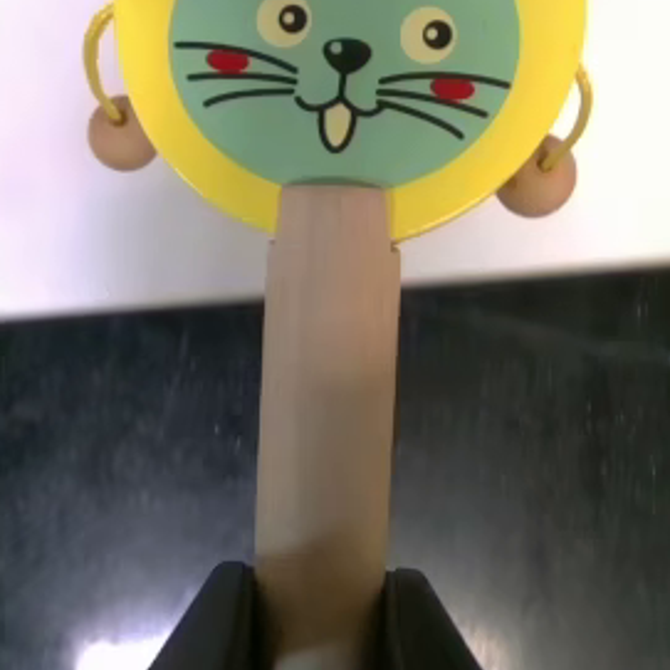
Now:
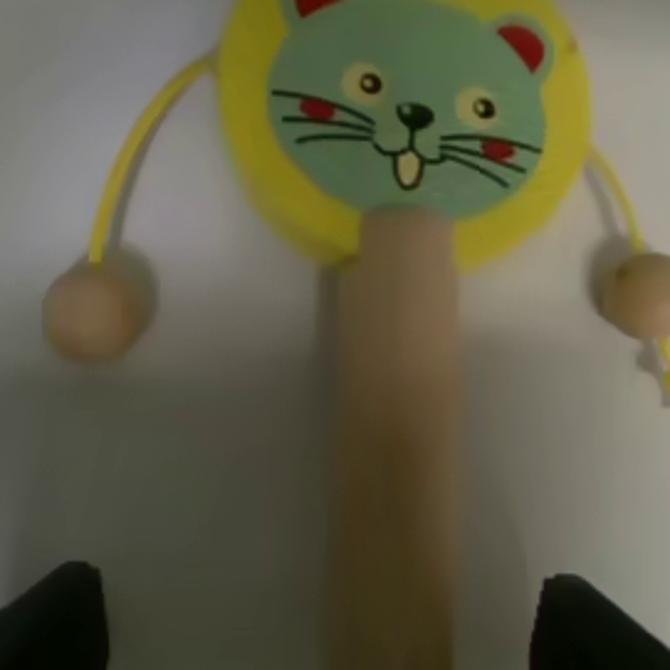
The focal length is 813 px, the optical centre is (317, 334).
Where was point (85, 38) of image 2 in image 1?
out of view
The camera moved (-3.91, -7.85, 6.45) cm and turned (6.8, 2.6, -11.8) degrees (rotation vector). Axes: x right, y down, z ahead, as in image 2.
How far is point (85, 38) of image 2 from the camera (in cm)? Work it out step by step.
In image 1: out of view, so can't triangulate
Depth by eye ≈ 10.9 cm
